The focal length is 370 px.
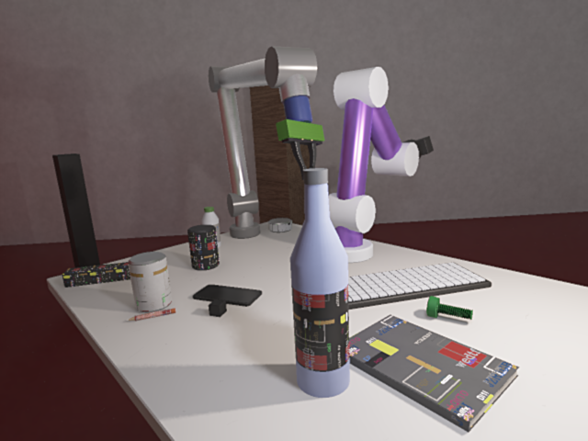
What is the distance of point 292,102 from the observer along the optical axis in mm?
774

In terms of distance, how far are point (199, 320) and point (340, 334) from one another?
1.133 ft

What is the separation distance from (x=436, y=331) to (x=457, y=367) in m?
0.121

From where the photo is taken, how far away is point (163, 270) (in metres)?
0.768

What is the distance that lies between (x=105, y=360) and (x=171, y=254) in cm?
51.5

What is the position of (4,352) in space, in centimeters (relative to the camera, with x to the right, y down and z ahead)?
(-143.8, 65.4, 184.3)

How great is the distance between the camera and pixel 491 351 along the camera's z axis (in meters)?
0.578

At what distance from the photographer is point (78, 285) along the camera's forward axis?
3.037 ft

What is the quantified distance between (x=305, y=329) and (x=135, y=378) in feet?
0.927

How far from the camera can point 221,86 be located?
1.235 meters

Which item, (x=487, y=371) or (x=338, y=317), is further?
(x=487, y=371)

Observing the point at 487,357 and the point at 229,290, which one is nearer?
the point at 487,357

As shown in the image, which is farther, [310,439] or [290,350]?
[290,350]

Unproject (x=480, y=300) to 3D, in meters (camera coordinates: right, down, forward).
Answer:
(0.373, 0.160, 0.741)

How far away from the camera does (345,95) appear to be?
96.7 cm

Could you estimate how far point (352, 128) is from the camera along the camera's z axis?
962 millimetres

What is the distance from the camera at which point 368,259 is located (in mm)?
1003
